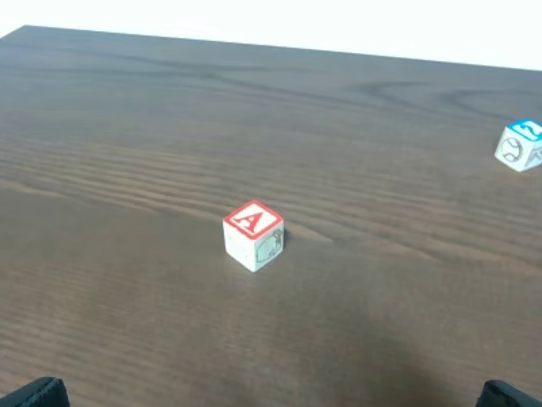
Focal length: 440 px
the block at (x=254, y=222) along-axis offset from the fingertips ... 20 centimetres
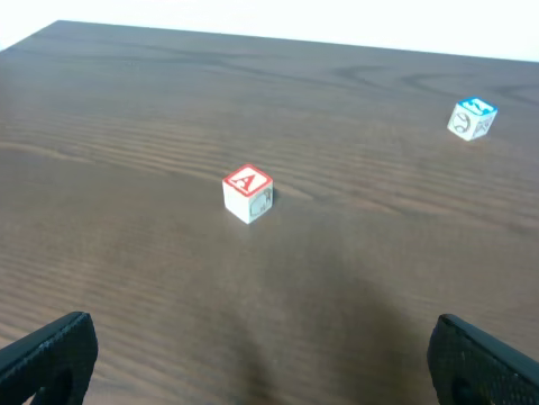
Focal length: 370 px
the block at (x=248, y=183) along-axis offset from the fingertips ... 19 centimetres
